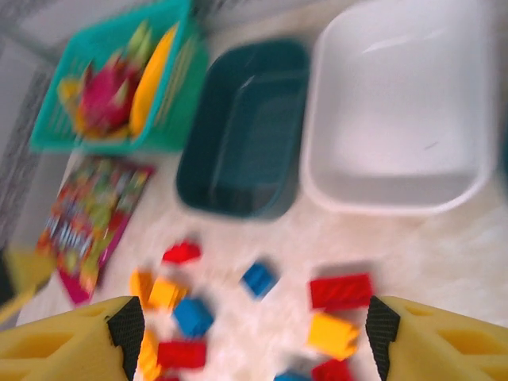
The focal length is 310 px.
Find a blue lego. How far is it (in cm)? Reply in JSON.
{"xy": [194, 319], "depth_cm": 38.3}
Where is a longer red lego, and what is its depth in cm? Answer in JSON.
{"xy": [341, 293], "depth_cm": 31.7}
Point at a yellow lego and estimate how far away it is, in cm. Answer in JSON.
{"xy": [332, 335], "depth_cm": 30.0}
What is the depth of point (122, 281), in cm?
51.1
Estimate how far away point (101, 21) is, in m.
0.60
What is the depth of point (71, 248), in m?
0.52
